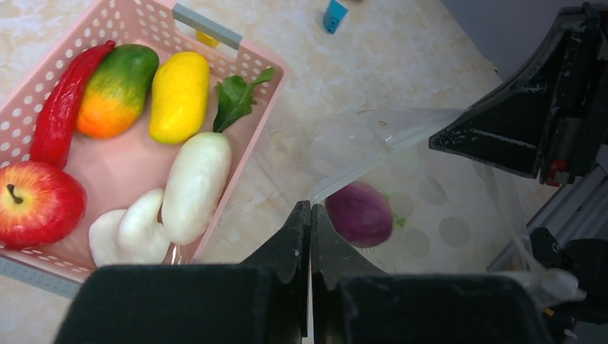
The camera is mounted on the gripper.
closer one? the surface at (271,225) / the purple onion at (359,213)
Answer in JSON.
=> {"result": "purple onion at (359,213)"}
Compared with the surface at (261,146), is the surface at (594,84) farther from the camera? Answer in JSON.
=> {"result": false}
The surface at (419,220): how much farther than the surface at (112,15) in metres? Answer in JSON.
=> {"result_m": 0.107}
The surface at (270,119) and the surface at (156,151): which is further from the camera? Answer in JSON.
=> {"result": "surface at (270,119)"}
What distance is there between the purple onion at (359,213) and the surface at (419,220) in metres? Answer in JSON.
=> {"result_m": 0.175}
